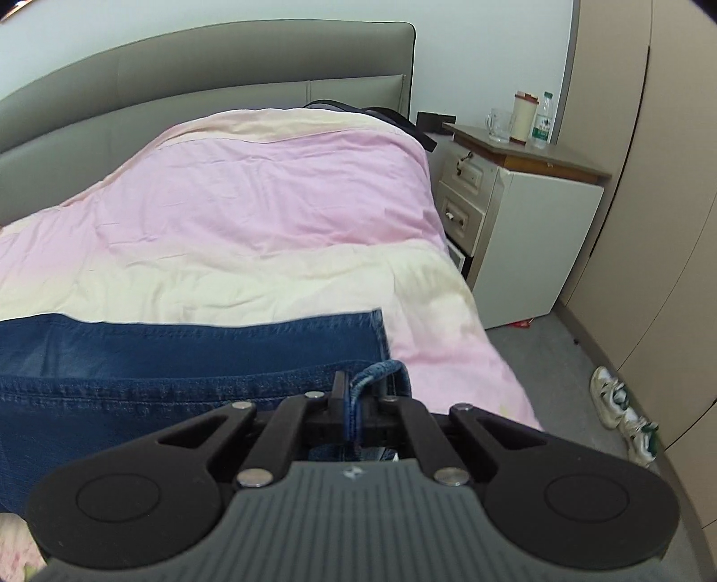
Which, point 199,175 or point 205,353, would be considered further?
point 199,175

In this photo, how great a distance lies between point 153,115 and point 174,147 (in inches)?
10.26

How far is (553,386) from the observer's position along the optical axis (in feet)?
3.821

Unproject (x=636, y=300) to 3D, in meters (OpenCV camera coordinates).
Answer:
(1.128, -0.002, 1.015)

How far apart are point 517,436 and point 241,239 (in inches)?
23.27

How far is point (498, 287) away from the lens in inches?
47.72

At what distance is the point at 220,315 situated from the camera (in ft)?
1.522

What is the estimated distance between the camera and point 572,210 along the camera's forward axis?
42.48 inches

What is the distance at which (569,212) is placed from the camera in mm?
1081

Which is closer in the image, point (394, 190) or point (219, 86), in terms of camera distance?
point (394, 190)

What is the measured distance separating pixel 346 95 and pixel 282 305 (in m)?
0.760

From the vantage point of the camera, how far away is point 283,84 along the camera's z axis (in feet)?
2.815

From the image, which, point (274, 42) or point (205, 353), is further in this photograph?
point (274, 42)

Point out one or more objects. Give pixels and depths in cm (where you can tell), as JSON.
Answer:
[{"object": "nightstand", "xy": [516, 206], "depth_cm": 98.5}, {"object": "wardrobe", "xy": [663, 179]}, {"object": "glass mug", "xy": [498, 126]}, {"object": "jeans", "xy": [179, 358], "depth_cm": 39.4}, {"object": "bed", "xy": [269, 202], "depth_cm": 63.3}, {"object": "bottle", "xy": [541, 121], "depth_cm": 97.8}]

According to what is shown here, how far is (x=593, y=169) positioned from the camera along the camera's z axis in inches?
39.55

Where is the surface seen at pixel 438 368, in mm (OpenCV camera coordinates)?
(108, 90, 434)

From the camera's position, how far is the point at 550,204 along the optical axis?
1026 millimetres

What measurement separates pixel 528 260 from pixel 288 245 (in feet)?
3.200
